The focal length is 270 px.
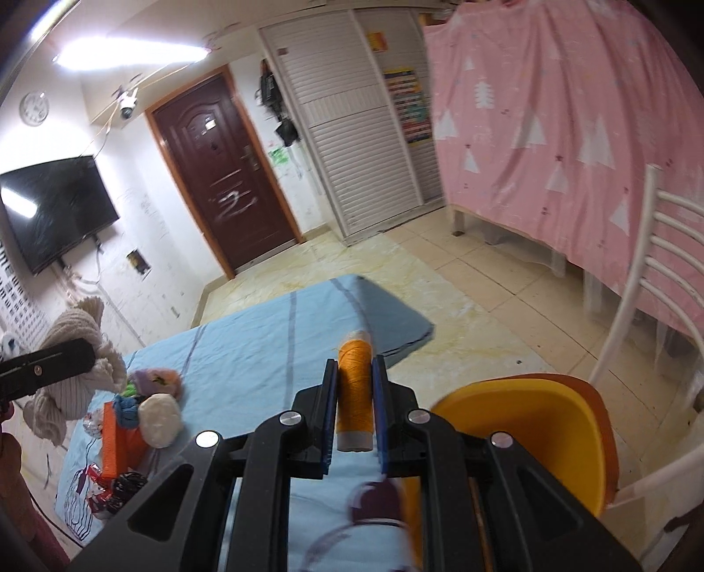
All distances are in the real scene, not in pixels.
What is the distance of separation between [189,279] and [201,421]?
8.215ft

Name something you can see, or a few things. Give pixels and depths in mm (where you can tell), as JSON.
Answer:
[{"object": "orange bin", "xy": [550, 423], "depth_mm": 242}, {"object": "orange thread spool", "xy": [354, 396]}]

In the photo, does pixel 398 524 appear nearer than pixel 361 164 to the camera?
Yes

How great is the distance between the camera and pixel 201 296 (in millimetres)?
2370

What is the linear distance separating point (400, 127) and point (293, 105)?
2.825ft

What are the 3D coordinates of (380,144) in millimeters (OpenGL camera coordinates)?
(208, 1223, -1871)

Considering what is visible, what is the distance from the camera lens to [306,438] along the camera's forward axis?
0.07 m

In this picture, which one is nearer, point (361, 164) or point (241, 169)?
point (361, 164)

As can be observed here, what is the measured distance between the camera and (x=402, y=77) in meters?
1.64

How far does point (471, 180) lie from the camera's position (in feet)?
4.46

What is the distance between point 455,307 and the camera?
128.6cm

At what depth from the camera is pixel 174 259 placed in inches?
81.91

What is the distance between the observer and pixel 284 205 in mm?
2421

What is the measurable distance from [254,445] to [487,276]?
1.53m

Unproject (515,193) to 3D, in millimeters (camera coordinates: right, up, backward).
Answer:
(807, 532, -1099)

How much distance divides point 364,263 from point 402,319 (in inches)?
60.44

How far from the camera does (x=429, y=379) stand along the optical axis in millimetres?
1029

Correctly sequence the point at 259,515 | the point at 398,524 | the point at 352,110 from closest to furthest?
the point at 259,515 → the point at 398,524 → the point at 352,110
